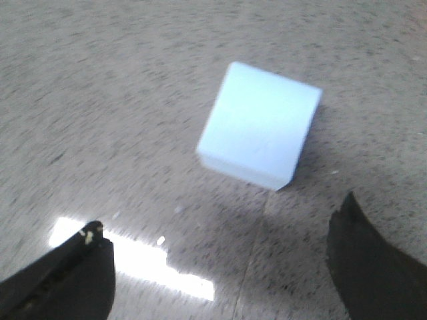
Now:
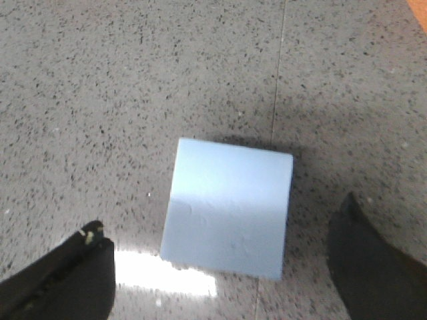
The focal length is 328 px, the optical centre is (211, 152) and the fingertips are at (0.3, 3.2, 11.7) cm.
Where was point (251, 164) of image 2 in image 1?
[286, 91]
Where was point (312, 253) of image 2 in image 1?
[315, 192]
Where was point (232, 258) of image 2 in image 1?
[254, 157]
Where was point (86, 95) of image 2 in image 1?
[153, 31]
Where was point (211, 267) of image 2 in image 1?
[235, 164]
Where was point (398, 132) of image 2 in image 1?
[410, 108]
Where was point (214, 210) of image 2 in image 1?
[247, 121]
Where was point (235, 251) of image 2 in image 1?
[257, 153]
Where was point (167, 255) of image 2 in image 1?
[205, 145]
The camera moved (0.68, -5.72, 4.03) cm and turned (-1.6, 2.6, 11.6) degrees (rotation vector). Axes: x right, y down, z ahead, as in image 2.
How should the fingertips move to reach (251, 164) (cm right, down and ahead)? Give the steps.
Match in image 1: (286, 91)
Lens distortion: small
Without the rotation = (286, 91) rotated by (1.6, -2.6, -11.6) degrees = (256, 70)
Parallax in y = 70 - 164 = -94 px
Pixels from centre = 70 - 152 = -82 px
Depth = (focal length × move down - pixels from centre × move ahead) / parallax = (328 × (-5.72) - (-82) × 4.03) / (-94) = (-1876.16 - (-330.46)) / (-94) = -1545.7 / (-94) = 16.4 cm
Right of the camera = (x - centre x) × depth / focal length = (251 - 211) × 16.4 / 328 = 2.0 cm
Down from the camera = (y - centre y) × depth / focal length = (164 - 152) × 16.4 / 328 = 0.6 cm
Offset = (right, down, depth) - fingertips = (2.0, 0.6, 16.4) - (0.3, 3.2, 11.7) = (1.7, -2.6, 4.7) cm
Between the fingers? no
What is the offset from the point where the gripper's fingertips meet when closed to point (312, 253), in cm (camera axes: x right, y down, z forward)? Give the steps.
Match in image 1: (315, 192)
Lens distortion: small
Without the rotation = (315, 192) rotated by (1.6, -2.6, -11.6) degrees = (304, 162)
Parallax in y = 162 - 253 = -91 px
Pixels from centre = 162 - 152 = 10 px
Depth = (focal length × move down - pixels from centre × move ahead) / parallax = (328 × (-5.72) - 10 × 4.03) / (-91) = (-1876.16 - 40.3) / (-91) = -1916.46 / (-91) = 21.1 cm
Right of the camera = (x - centre x) × depth / focal length = (312 - 211) × 21.1 / 328 = 6.5 cm
Down from the camera = (y - centre y) × depth / focal length = (253 - 152) × 21.1 / 328 = 6.5 cm
Offset = (right, down, depth) - fingertips = (6.5, 6.5, 21.1) - (0.3, 3.2, 11.7) = (6.2, 3.3, 9.4) cm
Between the fingers? no
